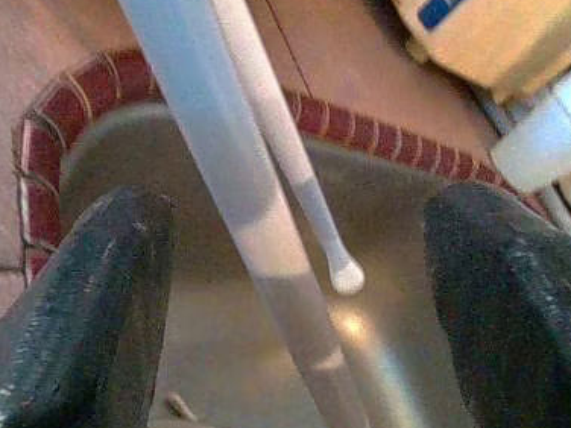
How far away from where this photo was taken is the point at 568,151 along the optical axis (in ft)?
1.170

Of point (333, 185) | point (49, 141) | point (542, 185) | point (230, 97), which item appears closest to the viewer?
point (230, 97)

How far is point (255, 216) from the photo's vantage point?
0.077m

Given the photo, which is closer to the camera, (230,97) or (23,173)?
(230,97)

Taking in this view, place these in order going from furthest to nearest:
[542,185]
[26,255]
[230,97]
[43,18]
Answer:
[542,185]
[43,18]
[26,255]
[230,97]

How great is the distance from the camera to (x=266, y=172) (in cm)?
7.6

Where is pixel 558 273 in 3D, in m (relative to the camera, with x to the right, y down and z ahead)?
(0.030, 0.007, 0.070)

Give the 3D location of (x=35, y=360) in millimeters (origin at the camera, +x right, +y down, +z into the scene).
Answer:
(-25, 14, 60)

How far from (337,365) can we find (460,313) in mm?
29

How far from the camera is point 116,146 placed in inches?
8.33

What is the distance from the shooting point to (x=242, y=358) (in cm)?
35.4

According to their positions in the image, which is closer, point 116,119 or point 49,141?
point 49,141

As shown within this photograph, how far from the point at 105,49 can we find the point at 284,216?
0.455 ft

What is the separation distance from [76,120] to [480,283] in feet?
0.430

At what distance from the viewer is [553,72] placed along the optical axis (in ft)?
1.439

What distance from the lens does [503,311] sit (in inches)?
2.96

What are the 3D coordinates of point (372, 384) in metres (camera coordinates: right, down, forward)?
(0.054, 0.106, 0.396)

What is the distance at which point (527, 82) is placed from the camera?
0.433m

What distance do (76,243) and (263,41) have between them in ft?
0.707

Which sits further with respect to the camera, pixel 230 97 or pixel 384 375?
pixel 384 375

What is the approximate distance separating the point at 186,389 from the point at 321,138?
0.480 feet

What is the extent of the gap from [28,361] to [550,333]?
0.053 meters

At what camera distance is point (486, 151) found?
388mm
